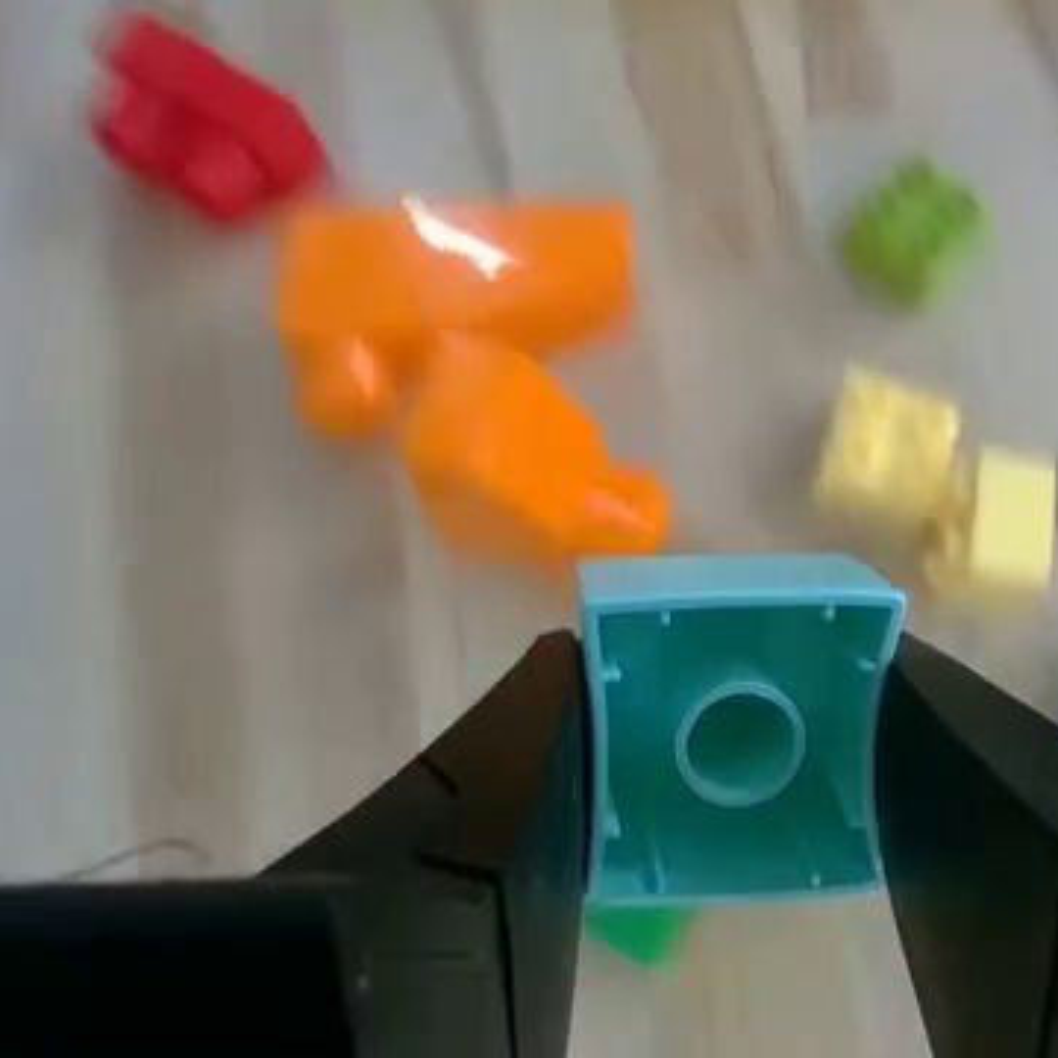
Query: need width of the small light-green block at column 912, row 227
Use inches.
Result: 1.6
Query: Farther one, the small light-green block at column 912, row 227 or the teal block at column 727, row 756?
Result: small light-green block
